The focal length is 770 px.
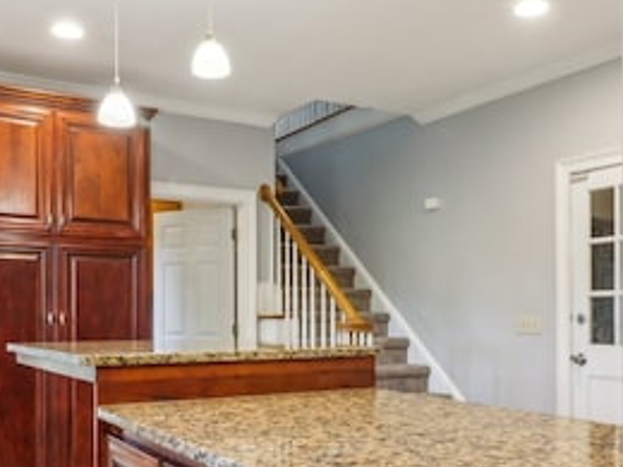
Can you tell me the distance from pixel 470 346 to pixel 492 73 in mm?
1759

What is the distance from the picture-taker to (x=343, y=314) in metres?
5.17

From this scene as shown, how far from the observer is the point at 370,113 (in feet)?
20.6

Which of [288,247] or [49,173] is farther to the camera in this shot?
[288,247]

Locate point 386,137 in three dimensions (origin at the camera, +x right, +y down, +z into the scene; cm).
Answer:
(59, -72, 618)

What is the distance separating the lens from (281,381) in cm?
224

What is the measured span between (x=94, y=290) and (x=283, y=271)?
160 cm

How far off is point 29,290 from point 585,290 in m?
3.17

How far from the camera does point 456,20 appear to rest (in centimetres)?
404

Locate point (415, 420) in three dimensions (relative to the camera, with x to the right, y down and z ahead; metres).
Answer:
(0.24, 0.43, 1.71)

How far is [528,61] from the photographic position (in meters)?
4.64

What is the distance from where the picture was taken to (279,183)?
7.24 meters

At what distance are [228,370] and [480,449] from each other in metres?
0.96

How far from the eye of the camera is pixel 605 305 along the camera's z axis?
4.40 meters

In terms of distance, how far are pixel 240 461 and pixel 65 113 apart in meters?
3.59

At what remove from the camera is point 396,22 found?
406cm

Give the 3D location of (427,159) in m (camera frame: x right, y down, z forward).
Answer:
(0.84, -0.51, 5.71)

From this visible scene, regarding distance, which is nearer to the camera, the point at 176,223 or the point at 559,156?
the point at 559,156

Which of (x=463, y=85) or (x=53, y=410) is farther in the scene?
(x=463, y=85)

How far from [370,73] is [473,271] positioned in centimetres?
148

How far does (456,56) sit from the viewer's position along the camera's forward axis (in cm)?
457
